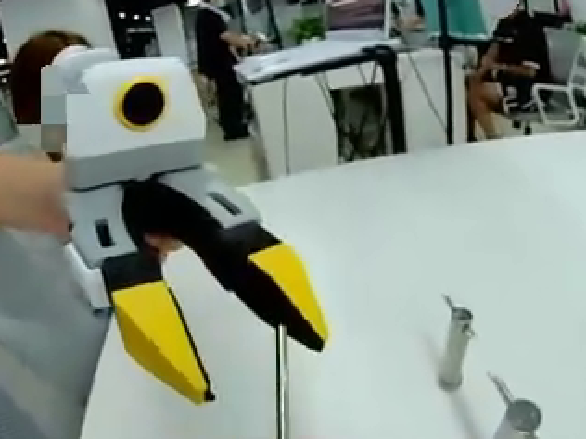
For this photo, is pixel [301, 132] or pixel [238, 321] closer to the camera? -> Pixel [238, 321]
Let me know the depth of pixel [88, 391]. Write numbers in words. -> Two hundred ninety-eight millimetres
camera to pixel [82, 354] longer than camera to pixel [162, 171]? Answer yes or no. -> Yes
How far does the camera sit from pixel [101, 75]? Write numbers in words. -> One hundred sixty-two millimetres
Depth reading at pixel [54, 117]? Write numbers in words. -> One hundred seventy-six millimetres
